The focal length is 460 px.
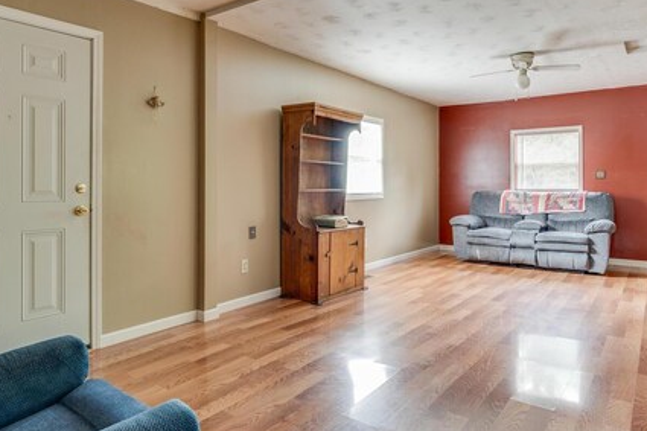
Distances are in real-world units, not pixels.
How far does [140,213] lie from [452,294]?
2982 mm

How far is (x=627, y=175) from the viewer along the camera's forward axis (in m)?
5.89

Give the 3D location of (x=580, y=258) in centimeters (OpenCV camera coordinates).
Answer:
(315, 51, 550)

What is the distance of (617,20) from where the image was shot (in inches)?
139

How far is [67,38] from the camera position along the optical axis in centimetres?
298

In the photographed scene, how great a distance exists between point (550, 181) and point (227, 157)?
482 cm

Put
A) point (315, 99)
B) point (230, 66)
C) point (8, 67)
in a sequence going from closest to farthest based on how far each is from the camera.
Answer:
point (8, 67)
point (230, 66)
point (315, 99)

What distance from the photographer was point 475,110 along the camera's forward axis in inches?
279

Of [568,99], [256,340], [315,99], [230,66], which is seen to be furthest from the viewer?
[568,99]

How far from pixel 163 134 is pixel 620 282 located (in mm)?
4993

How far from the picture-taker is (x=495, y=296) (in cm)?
451

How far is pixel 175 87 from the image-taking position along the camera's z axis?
3.61 metres

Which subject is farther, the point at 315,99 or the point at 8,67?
the point at 315,99

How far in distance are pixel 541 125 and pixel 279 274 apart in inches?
176

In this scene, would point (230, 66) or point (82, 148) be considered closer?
point (82, 148)

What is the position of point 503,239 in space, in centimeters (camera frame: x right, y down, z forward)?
(242, 32, 608)

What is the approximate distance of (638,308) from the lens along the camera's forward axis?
158 inches

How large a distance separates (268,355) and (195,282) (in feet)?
3.70

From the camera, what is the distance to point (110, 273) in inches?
130

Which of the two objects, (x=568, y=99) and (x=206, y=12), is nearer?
(x=206, y=12)

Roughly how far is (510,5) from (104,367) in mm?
3697

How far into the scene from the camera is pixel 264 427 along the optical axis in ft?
7.14

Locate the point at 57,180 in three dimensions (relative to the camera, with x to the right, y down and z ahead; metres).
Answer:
(-1.68, -0.23, 3.00)
